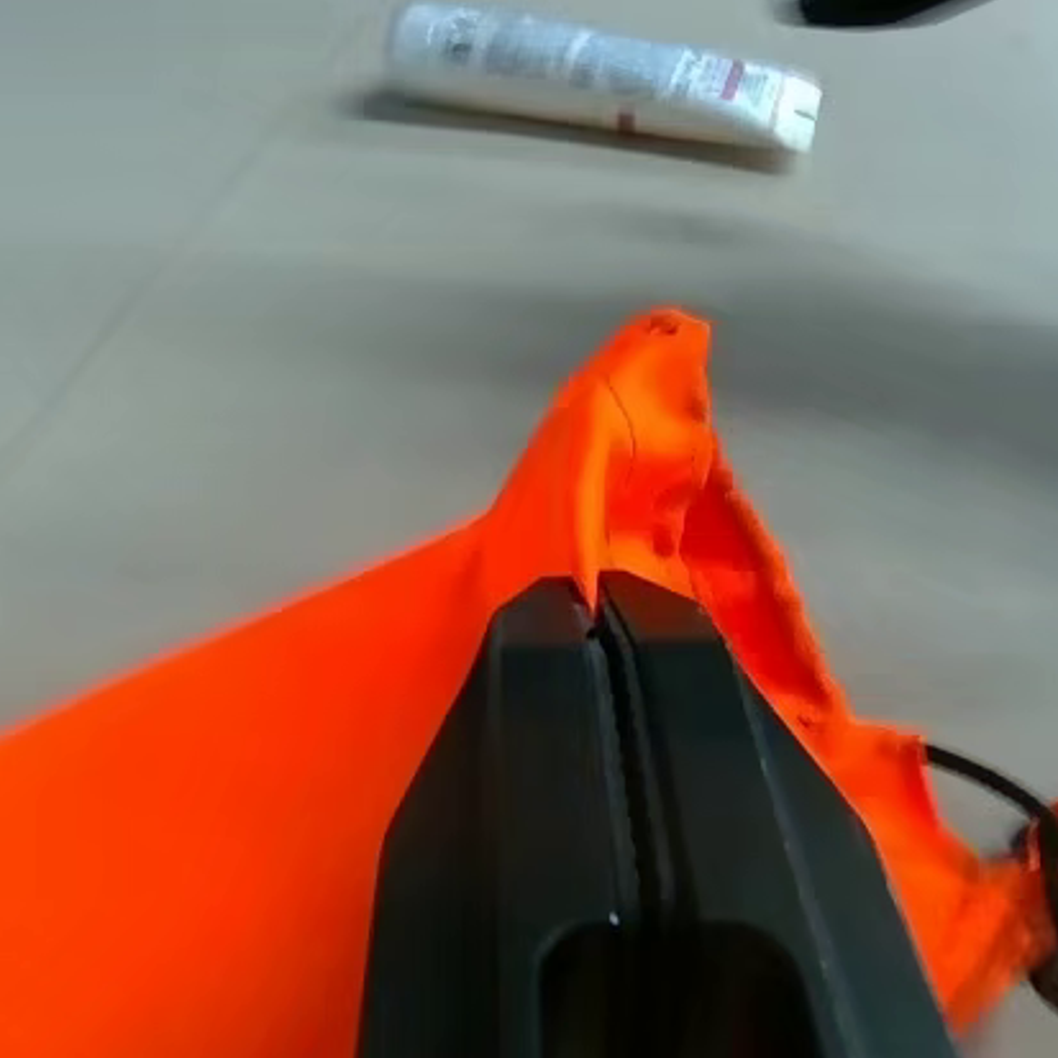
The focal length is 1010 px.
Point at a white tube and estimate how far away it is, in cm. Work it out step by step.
Pixel: (513, 62)
Edges: (387, 43), (815, 111)
Size in the image = √((815 - 387)² + (111 - 43)²) = 433 px
Actual size ≈ 15.3 cm
Distance from the camera = focal length × actual size / size in the image = 1010 × 15.3 / 433 = 35.7 cm
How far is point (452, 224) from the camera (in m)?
0.302
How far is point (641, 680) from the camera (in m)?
0.073
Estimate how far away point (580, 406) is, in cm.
12.5
